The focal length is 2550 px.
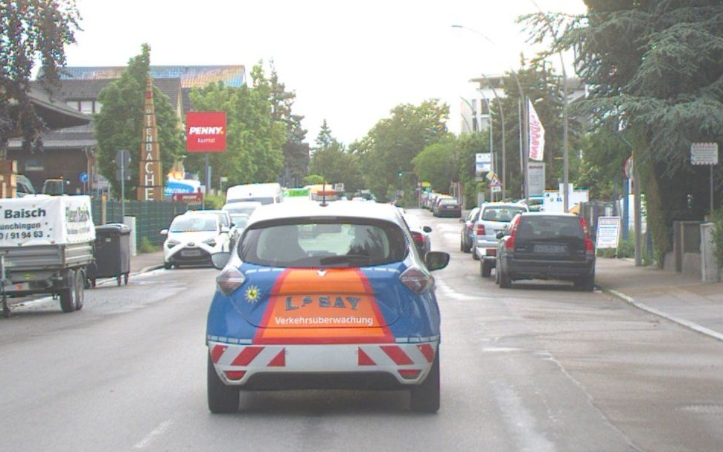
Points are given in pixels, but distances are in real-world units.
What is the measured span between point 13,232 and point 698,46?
587 inches

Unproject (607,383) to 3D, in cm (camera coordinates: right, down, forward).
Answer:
(200, 127, 2073)

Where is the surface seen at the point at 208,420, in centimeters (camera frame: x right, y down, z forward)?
(-106, 134, 1771)

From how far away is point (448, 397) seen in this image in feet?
58.2

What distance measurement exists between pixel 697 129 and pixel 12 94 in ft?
41.1

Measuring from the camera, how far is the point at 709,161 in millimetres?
54826

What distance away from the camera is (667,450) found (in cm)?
1539

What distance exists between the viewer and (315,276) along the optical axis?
17661 mm

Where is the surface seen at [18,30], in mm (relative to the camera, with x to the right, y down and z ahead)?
(-6025, -3415, 44862)

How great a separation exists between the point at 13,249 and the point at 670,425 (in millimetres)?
22610

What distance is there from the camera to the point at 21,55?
44.7 metres

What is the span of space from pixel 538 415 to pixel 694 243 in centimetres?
3764

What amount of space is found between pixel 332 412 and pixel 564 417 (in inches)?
64.3

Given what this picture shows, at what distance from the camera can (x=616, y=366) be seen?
23.0 meters

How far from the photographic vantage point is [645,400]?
19.2 metres

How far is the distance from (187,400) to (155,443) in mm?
3392

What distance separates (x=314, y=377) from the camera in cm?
1761

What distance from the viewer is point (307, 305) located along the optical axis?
1764cm
